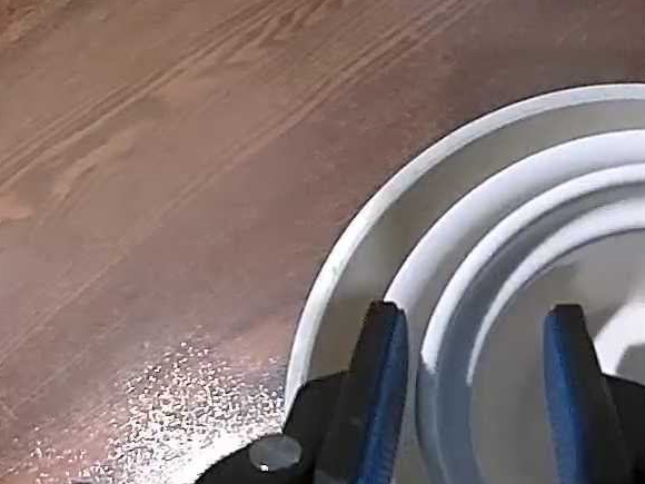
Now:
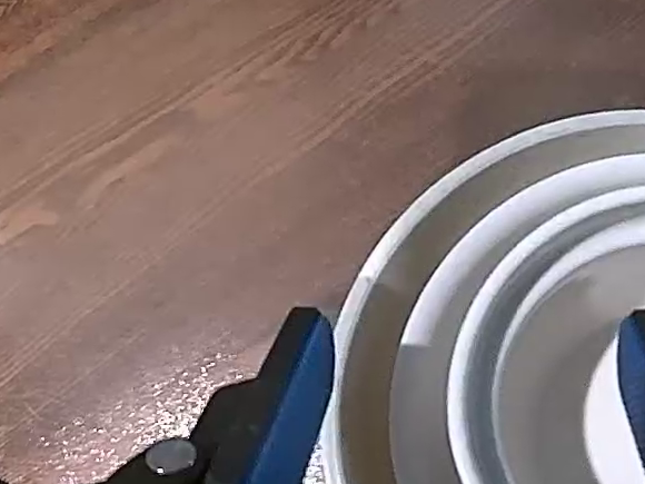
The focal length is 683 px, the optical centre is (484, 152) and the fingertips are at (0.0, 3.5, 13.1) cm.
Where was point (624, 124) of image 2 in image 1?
[612, 99]
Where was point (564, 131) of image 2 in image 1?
[547, 107]
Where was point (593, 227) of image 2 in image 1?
[578, 210]
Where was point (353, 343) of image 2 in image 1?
[317, 335]
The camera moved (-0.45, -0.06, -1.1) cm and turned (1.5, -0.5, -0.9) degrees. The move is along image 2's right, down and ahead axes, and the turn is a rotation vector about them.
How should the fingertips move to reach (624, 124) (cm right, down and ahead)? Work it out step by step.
Same point in image 1: (612, 99)
Lens distortion: small
Corrected for the turn = (612, 99) rotated by (-1.5, 0.5, 0.9) degrees = (619, 119)
Parallax in x = 619 - 624 = -5 px, too small to triangulate
Estimated depth ≈ 16.3 cm
Right of the camera = (x - centre x) * depth / focal length = (624 - 484) * 16.3 / 683 = 3.3 cm
Down from the camera = (y - centre y) * depth / focal length = (124 - 152) * 16.3 / 683 = -0.7 cm
Offset = (right, down, depth) - fingertips = (3.3, -0.7, 16.3) - (0.0, 3.5, 13.1) = (3.3, -4.2, 3.2) cm
Between the fingers? no
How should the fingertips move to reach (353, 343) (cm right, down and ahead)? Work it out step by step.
Same point in image 1: (317, 335)
Lens distortion: too large to triangulate
Estimated depth ≈ 14.0 cm
Right of the camera ≈ -2.8 cm
Down from the camera ≈ 4.1 cm
Offset = (right, down, depth) - fingertips = (-2.8, 4.1, 14.0) - (0.0, 3.5, 13.1) = (-2.8, 0.6, 0.9) cm
Between the fingers? maybe
